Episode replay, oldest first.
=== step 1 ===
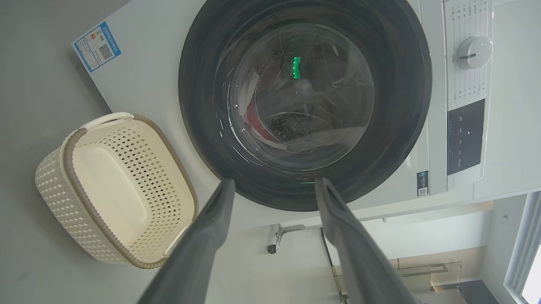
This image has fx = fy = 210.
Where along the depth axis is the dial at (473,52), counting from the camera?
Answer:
30.7 cm
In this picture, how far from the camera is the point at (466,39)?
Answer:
30.4 cm
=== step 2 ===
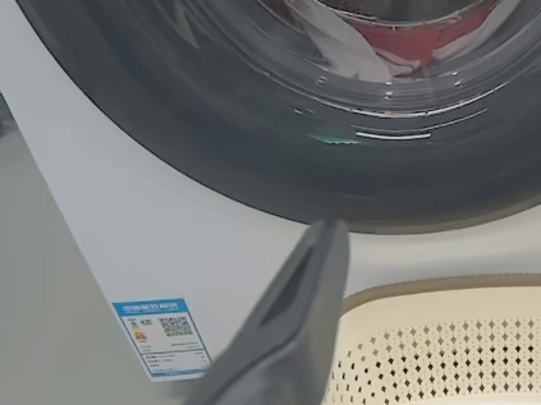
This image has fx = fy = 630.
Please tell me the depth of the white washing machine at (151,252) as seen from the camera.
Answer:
52.8 cm
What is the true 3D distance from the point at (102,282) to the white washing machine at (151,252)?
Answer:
5.5 cm
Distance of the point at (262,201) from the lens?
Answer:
44.6 cm
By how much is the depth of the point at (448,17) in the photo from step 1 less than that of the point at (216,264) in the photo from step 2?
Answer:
23.3 cm
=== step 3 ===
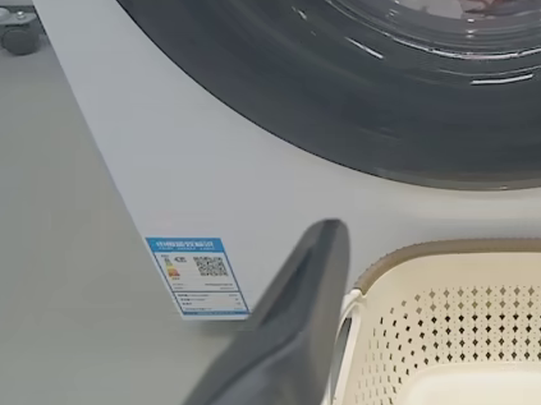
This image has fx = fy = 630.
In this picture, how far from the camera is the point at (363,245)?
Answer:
48.4 cm
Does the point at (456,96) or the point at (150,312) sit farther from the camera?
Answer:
The point at (150,312)
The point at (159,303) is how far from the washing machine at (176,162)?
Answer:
18.3 cm
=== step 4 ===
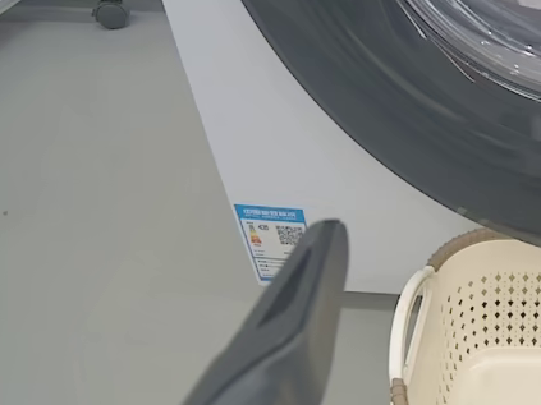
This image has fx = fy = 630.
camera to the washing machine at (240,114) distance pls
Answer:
46.9 cm
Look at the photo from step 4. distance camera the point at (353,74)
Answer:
37.1 cm
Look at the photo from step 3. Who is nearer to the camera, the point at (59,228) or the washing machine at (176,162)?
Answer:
The washing machine at (176,162)
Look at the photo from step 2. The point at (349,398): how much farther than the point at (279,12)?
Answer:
9.4 cm
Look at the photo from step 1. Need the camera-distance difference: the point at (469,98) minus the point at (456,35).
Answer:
4.8 cm
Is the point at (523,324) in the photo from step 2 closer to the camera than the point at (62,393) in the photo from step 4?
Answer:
Yes
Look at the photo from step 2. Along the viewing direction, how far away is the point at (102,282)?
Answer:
55.7 cm
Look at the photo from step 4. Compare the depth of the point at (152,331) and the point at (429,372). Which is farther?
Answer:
The point at (152,331)
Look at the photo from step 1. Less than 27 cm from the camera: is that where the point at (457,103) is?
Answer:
No
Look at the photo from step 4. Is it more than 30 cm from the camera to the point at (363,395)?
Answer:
Yes
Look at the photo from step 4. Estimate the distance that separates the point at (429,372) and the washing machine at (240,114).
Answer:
22.6 cm
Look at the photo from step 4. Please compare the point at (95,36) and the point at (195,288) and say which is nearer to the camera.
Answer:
The point at (195,288)
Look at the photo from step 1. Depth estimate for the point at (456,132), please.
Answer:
37.6 cm
